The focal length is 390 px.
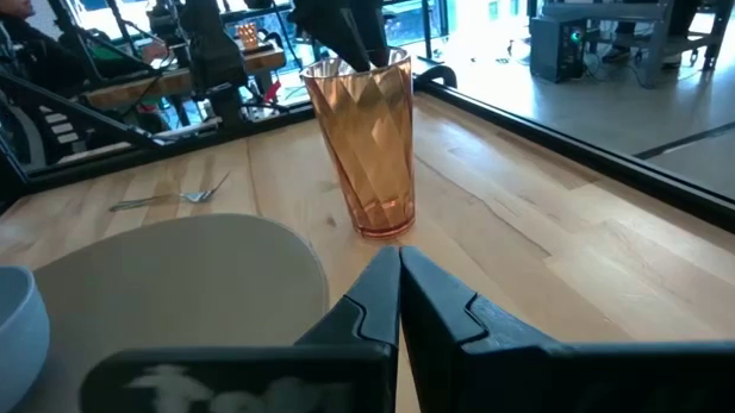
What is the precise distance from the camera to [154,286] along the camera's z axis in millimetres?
366

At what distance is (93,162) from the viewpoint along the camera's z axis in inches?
26.47

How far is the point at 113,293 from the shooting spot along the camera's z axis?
0.365m

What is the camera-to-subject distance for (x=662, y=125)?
91.36 inches

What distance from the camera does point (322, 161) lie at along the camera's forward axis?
1.807 ft

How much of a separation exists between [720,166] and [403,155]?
228.2 cm

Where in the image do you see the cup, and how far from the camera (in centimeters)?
[365, 144], 31.6 centimeters

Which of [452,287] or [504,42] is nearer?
[452,287]

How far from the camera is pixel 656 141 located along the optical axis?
218.3cm

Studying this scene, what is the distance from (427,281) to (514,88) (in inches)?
143.75

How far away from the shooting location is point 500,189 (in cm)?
40.8

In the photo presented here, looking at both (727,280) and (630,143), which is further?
(630,143)

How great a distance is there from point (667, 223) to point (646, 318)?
0.117 m

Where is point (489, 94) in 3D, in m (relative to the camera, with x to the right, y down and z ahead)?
(1.049, -0.968, 3.336)

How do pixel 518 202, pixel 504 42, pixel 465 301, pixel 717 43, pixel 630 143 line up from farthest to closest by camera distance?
1. pixel 504 42
2. pixel 717 43
3. pixel 630 143
4. pixel 518 202
5. pixel 465 301

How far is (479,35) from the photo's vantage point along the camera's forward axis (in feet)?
15.808

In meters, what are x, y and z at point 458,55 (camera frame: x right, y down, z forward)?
(1.068, -1.787, 4.552)

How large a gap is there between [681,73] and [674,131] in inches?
45.36
